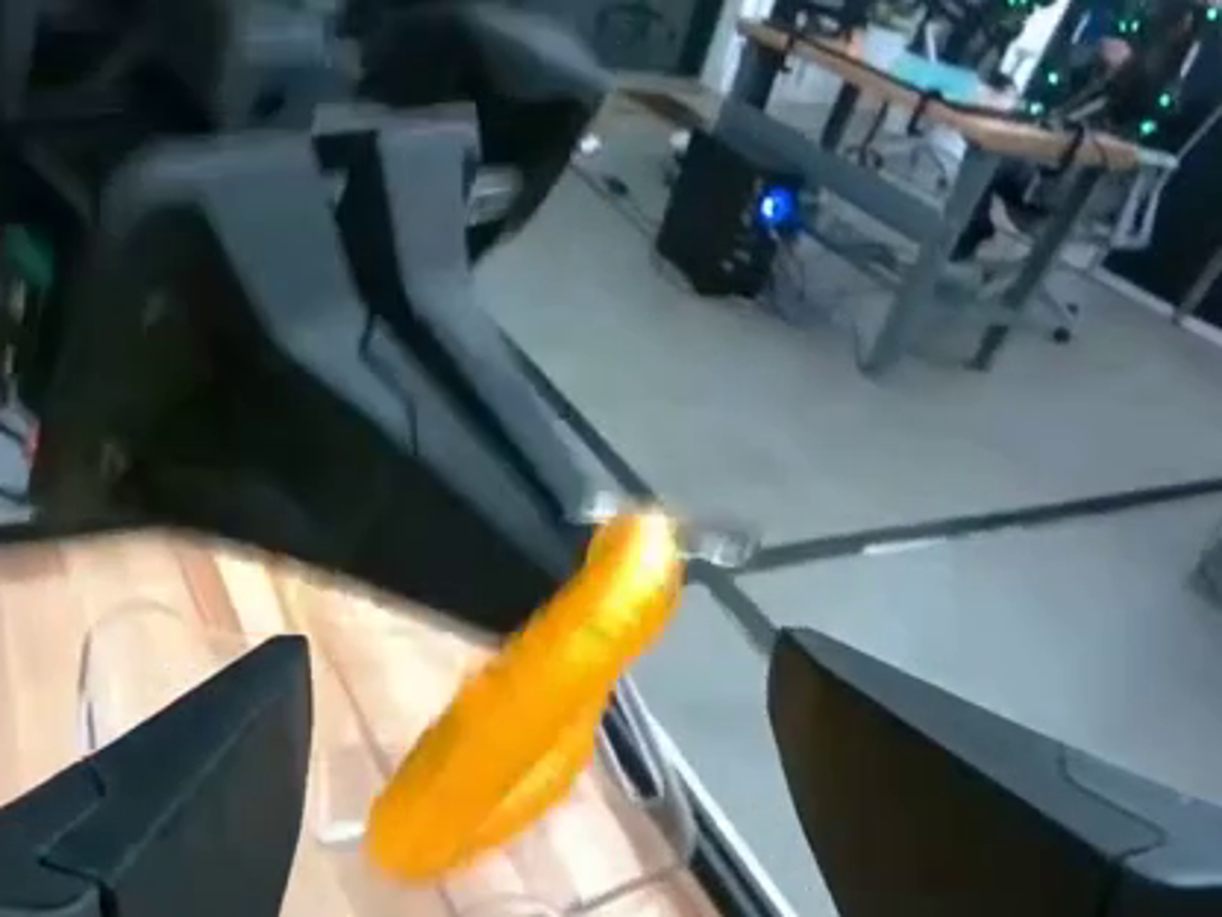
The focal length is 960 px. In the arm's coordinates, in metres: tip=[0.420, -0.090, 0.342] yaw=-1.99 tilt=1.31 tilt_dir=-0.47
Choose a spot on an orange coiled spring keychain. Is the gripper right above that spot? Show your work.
Orange coiled spring keychain: at (497, 759)
Going straight down, the gripper lands at: (563, 681)
Error right in the picture ≈ -0.007 m
Error up in the picture ≈ -0.006 m
Picture right, in the arm's axes = (cos(yaw), sin(yaw)) = (cos(-1.99), sin(-1.99)) = (-0.407, -0.913)
Picture up, in the arm's axes = (-sin(yaw), cos(yaw)) = (0.913, -0.407)
Move = error right * picture right + error up * picture up = -0.007 * (-0.407, -0.913) + (-0.006) * (0.913, -0.407) = (-0.003, 0.009) m
Goal = tip + move = (0.420, -0.090) + (-0.003, 0.009) = (0.417, -0.081) m
Length of the move = sqrt((-0.003)^2 + 0.009^2) = 0.009 m
Lined up (within 0.02 m)? 0.009 < 0.02, so yes
